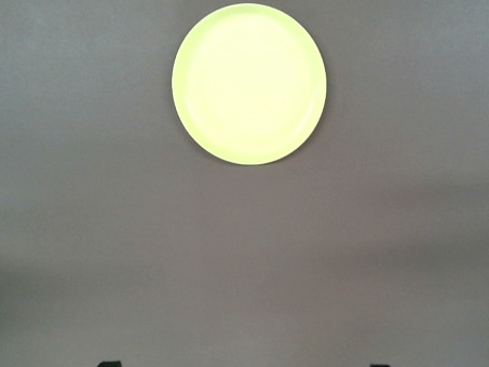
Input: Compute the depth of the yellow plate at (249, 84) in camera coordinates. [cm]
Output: 51.2
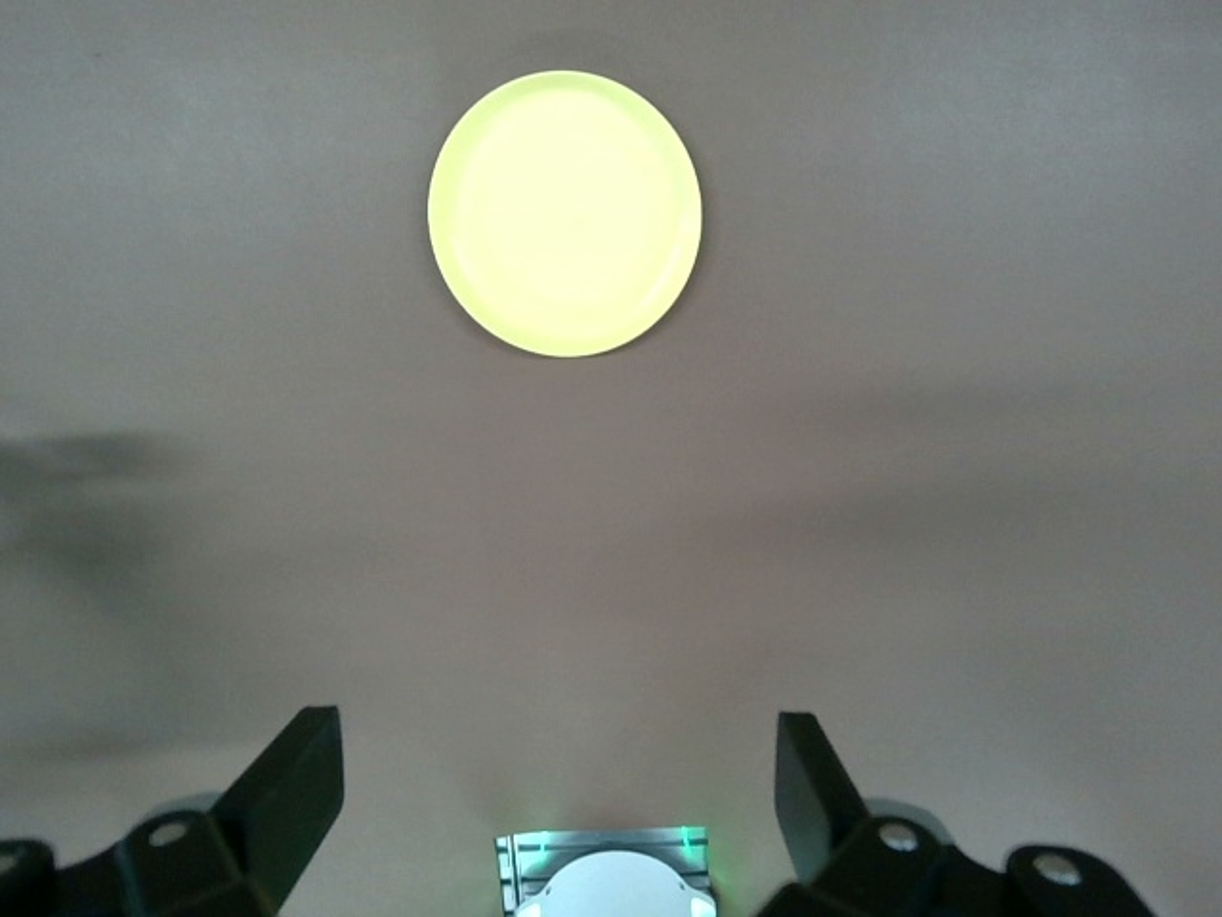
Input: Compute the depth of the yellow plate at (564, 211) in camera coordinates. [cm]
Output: 51.0
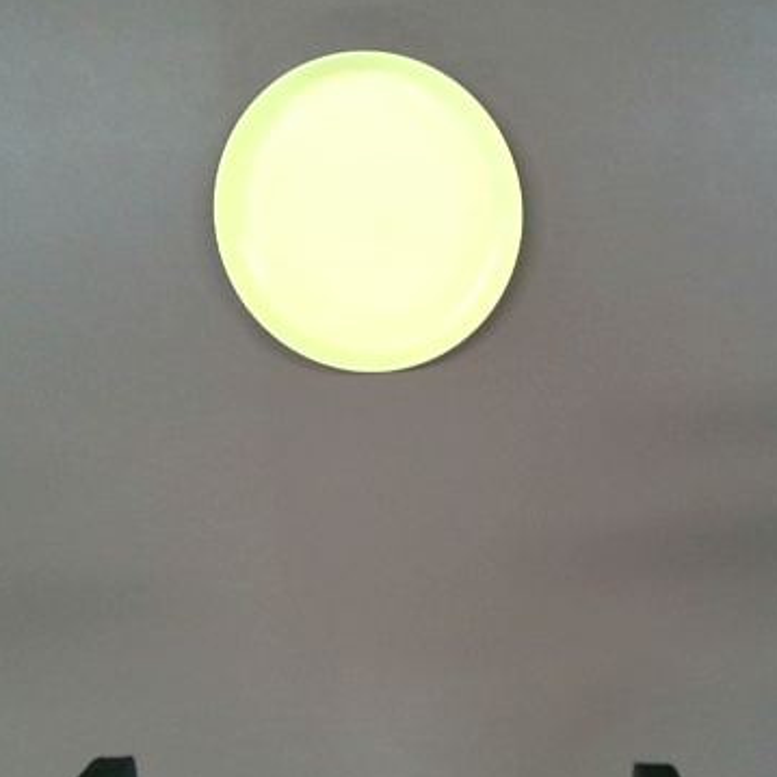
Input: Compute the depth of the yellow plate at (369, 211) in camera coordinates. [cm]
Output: 51.4
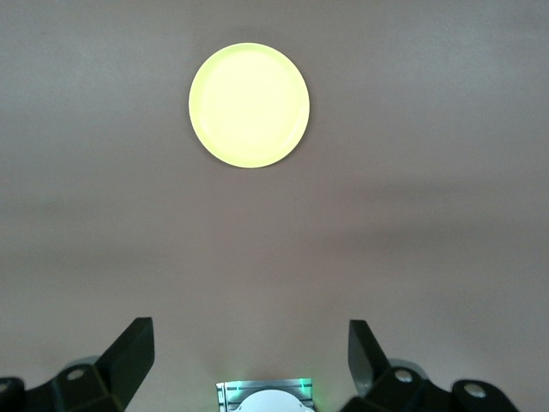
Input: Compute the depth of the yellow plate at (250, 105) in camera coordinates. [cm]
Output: 52.1
